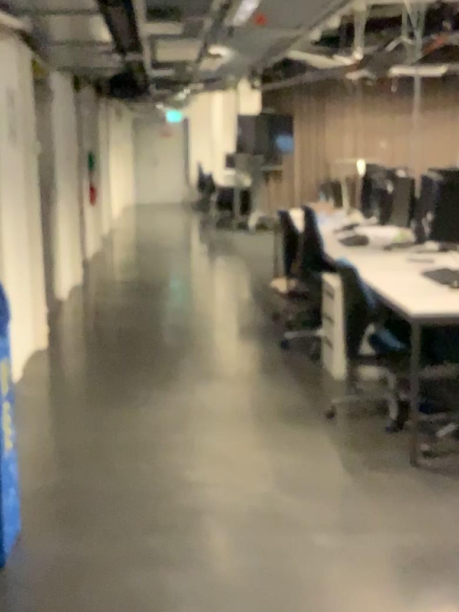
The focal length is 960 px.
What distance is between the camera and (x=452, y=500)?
4.11m

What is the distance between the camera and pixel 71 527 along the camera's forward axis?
3.77 m

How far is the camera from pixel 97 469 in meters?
4.44

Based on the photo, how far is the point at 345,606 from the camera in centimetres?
313

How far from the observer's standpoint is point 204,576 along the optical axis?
11.0ft

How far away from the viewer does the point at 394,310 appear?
16.0ft

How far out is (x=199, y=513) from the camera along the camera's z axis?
12.8 feet

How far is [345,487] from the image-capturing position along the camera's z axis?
4.23 meters
